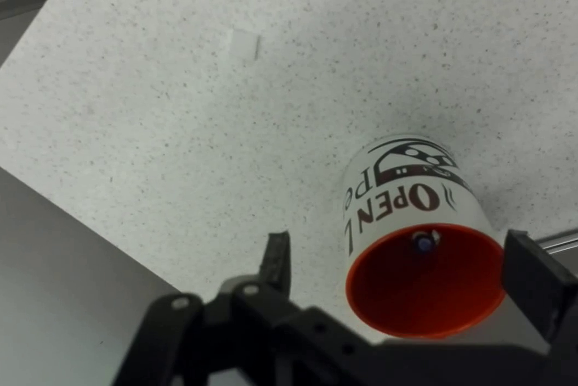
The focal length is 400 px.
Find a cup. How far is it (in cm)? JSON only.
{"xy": [423, 251], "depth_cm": 26.7}
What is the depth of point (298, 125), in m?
0.267
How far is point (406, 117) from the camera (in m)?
0.261
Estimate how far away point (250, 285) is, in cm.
11.7
